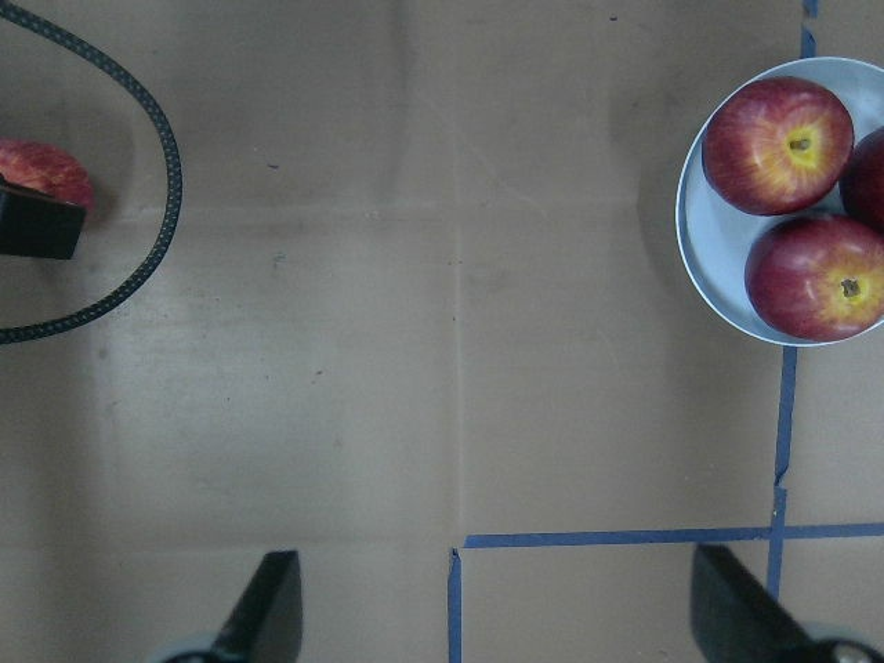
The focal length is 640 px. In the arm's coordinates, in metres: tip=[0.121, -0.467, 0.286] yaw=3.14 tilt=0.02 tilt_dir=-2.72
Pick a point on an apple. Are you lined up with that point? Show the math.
Apple: at (778, 141)
Where the gripper would land: (459, 376)
Error right in the picture: about 0.178 m
Error up in the picture: about 0.139 m
Picture right, in the arm's axes = (cos(yaw), sin(yaw)) = (cos(3.14), sin(3.14)) = (-1.000, 0.002)
Picture up, in the arm's axes = (-sin(yaw), cos(yaw)) = (-0.002, -1.000)
Move = error right * picture right + error up * picture up = 0.178 * (-1.000, 0.002) + 0.139 * (-0.002, -1.000) = (-0.178, -0.139) m
New position = tip + move = (0.121, -0.467) + (-0.178, -0.139) = (-0.057, -0.606) m
Length of the move = sqrt((-0.178)^2 + (-0.139)^2) = 0.226 m
Lined up (within 0.02 m)? 0.226 >= 0.02, so no
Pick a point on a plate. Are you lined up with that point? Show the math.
Plate: at (716, 235)
Where the gripper would land: (459, 376)
Error right in the picture: about 0.171 m
Error up in the picture: about 0.092 m
Picture right, in the arm's axes = (cos(yaw), sin(yaw)) = (cos(3.14), sin(3.14)) = (-1.000, 0.002)
Picture up, in the arm's axes = (-sin(yaw), cos(yaw)) = (-0.002, -1.000)
Move = error right * picture right + error up * picture up = 0.171 * (-1.000, 0.002) + 0.092 * (-0.002, -1.000) = (-0.171, -0.092) m
New position = tip + move = (0.121, -0.467) + (-0.171, -0.092) = (-0.050, -0.559) m
Length of the move = sqrt((-0.171)^2 + (-0.092)^2) = 0.194 m
Lined up (within 0.02 m)? 0.194 >= 0.02, so no
